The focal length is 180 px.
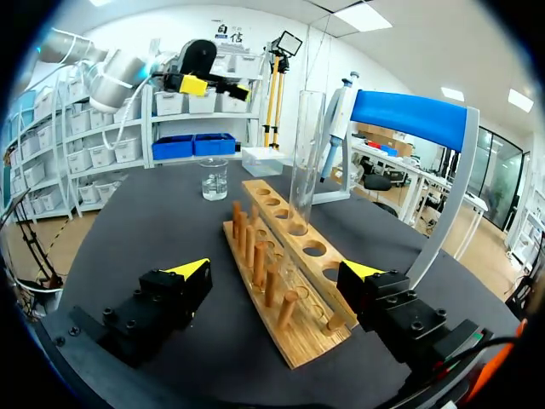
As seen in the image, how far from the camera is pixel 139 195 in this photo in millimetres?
369

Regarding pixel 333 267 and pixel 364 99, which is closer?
pixel 333 267

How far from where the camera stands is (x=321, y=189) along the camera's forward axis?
498 mm

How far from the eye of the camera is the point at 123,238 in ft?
0.751

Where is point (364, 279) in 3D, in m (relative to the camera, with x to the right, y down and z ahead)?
(0.044, 0.039, 0.074)

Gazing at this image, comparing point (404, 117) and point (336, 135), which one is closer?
point (404, 117)

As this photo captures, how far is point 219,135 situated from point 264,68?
957 millimetres

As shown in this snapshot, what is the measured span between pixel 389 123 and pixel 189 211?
40.0cm

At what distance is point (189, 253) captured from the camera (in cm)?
23.5

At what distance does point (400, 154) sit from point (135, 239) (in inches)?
139.46

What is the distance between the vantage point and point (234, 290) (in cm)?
19.1

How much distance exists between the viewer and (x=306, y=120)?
0.122 meters

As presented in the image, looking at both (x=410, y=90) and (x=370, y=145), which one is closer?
(x=370, y=145)

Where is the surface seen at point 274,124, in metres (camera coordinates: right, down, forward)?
(-0.019, -0.932, 2.130)

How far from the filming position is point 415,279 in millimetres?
165

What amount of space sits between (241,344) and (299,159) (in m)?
0.180

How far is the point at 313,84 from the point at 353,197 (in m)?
2.571

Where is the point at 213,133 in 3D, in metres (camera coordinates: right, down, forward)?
(-0.800, -0.835, 2.087)

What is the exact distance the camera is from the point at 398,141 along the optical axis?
96.31 inches

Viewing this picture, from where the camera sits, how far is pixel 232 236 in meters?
0.262

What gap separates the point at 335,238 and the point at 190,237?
248 mm

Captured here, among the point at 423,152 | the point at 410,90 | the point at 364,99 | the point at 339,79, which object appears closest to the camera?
the point at 364,99

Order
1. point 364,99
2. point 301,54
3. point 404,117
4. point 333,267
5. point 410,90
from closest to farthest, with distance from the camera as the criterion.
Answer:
point 333,267
point 404,117
point 364,99
point 301,54
point 410,90
